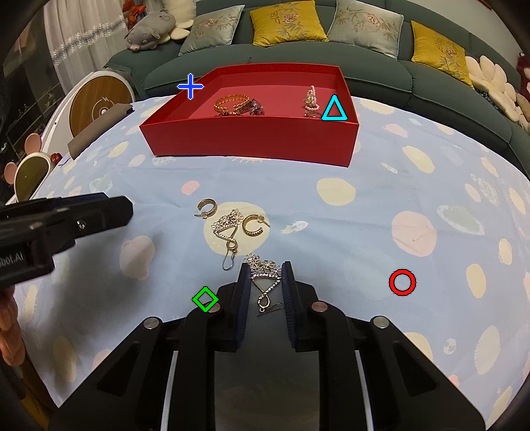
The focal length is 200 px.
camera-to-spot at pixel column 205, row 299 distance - 13 centimetres.
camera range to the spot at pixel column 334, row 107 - 26 centimetres.
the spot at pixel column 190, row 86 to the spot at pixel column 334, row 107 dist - 23 centimetres.
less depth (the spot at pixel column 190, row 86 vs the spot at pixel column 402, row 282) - The spot at pixel column 402, row 282.
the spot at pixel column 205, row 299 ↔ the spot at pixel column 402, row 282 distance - 14 centimetres.
